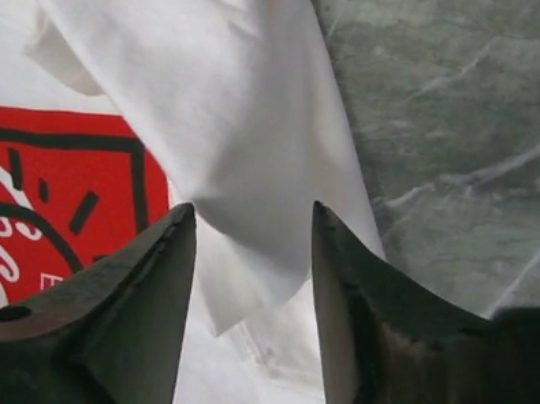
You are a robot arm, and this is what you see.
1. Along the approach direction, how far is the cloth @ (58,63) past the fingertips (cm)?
Approx. 5.0 cm.
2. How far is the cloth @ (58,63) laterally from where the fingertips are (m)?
0.063 m left or so.
